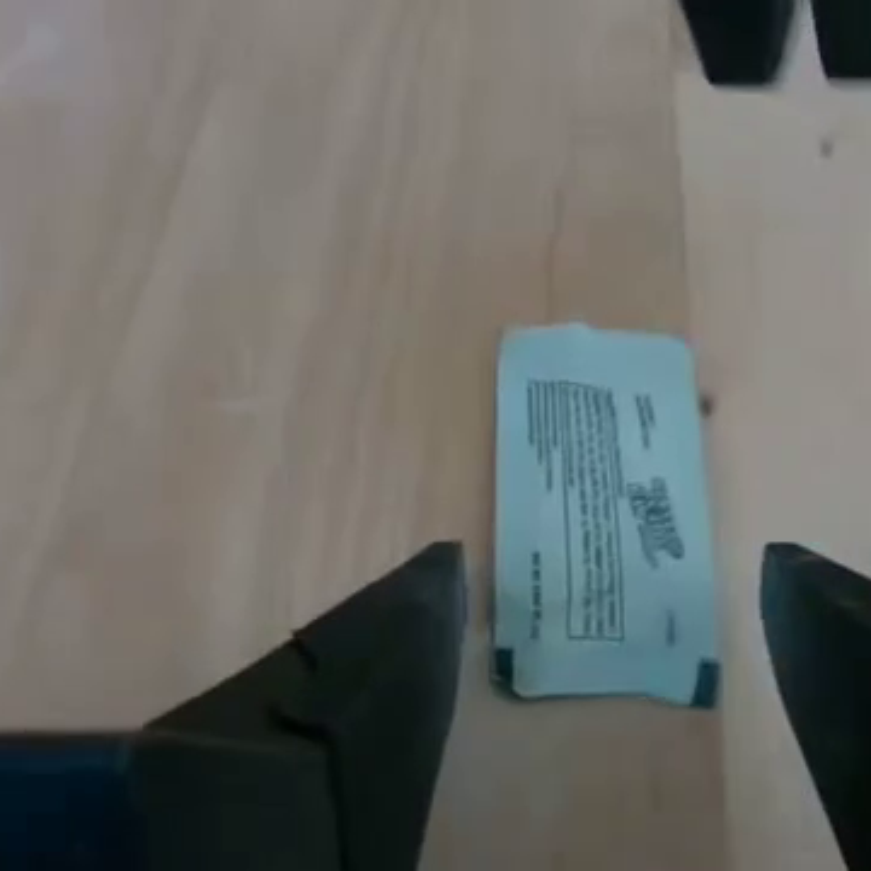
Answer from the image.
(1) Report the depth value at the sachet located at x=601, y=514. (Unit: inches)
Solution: About 4.6 in.
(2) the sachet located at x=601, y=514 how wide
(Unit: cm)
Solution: I'd put it at 3.3 cm.
